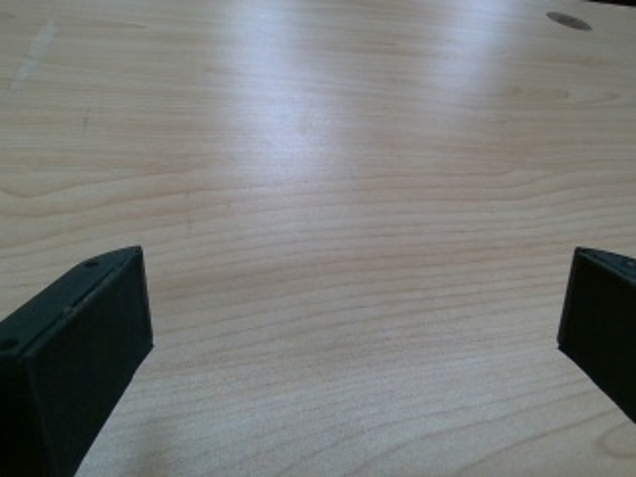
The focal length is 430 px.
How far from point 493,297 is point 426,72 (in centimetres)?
19.1

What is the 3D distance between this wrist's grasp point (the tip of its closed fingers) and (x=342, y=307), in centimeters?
3.8

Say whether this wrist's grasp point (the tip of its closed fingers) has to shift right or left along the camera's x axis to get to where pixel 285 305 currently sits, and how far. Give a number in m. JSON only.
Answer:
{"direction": "left", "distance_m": 0.020}

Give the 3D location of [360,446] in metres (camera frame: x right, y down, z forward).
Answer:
(0.012, 0.057, 0.117)

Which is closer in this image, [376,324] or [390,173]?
[376,324]

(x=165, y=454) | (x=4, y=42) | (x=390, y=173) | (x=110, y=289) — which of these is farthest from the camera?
(x=4, y=42)

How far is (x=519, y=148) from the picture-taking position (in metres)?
0.247

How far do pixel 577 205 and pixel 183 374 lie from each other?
201mm

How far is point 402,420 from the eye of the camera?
0.124 metres

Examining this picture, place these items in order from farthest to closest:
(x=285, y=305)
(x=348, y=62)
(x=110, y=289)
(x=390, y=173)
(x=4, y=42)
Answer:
(x=348, y=62) → (x=4, y=42) → (x=390, y=173) → (x=285, y=305) → (x=110, y=289)

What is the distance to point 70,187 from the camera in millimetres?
164

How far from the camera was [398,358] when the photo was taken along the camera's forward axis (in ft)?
0.453

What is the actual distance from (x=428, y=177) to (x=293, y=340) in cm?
11.4

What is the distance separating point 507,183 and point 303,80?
13.0 centimetres

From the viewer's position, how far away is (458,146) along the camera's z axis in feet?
0.773

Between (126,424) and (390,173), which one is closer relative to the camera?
(126,424)

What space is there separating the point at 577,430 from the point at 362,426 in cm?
6.8

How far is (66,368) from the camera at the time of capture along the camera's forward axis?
0.063m

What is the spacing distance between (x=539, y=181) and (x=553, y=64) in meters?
0.190

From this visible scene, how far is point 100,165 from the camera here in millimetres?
175

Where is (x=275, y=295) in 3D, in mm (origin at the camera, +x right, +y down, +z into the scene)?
(-14, 19, 147)

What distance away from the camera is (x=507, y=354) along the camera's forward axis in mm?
146

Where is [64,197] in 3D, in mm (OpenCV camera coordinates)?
(-95, -15, 160)

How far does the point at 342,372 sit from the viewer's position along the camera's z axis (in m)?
0.132

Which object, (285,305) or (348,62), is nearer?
(285,305)

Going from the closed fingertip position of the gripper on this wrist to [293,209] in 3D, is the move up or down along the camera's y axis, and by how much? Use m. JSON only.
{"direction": "up", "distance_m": 0.019}

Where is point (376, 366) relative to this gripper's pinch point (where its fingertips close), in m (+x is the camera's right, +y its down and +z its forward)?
(0.009, 0.033, 0.021)
